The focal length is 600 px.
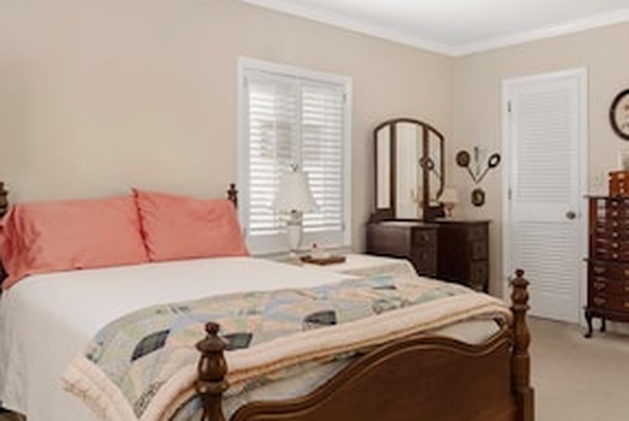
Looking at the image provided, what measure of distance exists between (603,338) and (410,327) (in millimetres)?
3329

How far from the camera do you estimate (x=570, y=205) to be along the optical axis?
16.9 ft

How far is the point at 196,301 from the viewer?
7.17ft

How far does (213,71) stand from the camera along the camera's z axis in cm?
412

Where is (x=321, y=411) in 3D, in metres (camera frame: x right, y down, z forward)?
(0.02, 0.57, 1.76)

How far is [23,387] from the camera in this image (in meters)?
2.68

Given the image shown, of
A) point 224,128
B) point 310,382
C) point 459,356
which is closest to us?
point 310,382

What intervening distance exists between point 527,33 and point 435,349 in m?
4.13

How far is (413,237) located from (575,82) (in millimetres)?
1981

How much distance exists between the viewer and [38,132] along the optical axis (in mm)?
3353

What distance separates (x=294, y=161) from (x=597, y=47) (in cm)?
272

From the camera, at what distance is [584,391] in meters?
3.54

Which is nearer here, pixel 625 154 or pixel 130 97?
pixel 130 97

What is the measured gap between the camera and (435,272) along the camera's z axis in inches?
202

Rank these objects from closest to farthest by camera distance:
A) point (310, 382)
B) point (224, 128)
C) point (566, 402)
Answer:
1. point (310, 382)
2. point (566, 402)
3. point (224, 128)

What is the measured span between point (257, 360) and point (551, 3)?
13.3 feet

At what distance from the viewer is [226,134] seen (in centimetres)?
420

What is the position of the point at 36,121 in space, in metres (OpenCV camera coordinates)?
(-1.57, -0.51, 3.34)

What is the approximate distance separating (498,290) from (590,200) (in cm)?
137

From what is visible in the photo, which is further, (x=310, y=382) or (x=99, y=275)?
(x=99, y=275)

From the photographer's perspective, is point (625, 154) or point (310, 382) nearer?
point (310, 382)

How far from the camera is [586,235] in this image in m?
5.08

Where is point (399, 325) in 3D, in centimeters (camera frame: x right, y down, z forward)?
(29, 38, 206)
